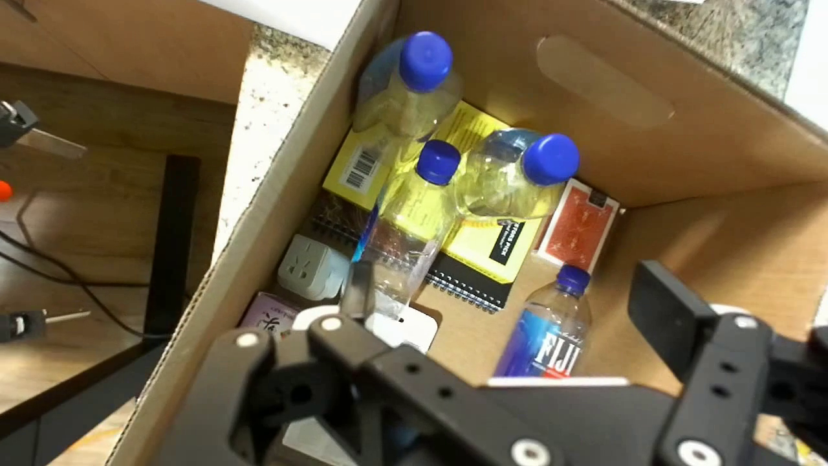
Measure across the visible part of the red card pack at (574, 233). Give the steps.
True size ≈ 8.8 cm
Endpoints: (560, 264), (594, 190)
Size in pixels = √((594 − 560)² + (264 − 190)²) = 81 px
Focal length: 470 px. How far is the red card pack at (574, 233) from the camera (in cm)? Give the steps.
Depth = focal length × true size / size in pixels = 470 × 8.8 / 81 = 51.1 cm
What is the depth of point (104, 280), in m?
1.205
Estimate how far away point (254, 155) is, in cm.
47.2
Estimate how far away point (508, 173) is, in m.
0.319
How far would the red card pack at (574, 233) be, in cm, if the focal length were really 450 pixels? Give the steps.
Depth = focal length × true size / size in pixels = 450 × 8.8 / 81 = 48.9 cm
